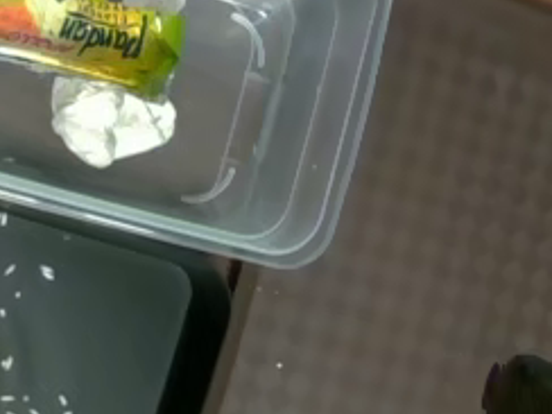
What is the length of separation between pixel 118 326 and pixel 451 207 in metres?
0.194

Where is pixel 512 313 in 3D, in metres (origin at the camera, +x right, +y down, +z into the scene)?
(0.129, 0.058, 0.444)

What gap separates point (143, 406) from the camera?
1.240 ft

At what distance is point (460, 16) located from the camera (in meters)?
0.427

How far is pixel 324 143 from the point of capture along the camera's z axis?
305mm

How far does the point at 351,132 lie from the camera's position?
0.301 meters

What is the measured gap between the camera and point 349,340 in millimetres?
412

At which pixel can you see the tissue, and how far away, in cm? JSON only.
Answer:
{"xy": [111, 121], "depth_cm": 33.0}

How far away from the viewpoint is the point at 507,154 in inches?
17.31

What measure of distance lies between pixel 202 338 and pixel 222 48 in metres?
0.150

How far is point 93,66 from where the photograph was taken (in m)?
0.313

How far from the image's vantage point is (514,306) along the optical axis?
1.458ft

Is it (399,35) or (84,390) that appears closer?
(84,390)

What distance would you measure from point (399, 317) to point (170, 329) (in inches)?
4.96

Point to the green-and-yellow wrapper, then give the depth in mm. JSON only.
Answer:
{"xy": [35, 12], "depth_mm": 315}

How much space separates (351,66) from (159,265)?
0.145 meters

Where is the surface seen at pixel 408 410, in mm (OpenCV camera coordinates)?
(69, 109, 425)

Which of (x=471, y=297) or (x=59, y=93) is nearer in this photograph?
(x=59, y=93)

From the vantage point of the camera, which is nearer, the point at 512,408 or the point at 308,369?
the point at 512,408
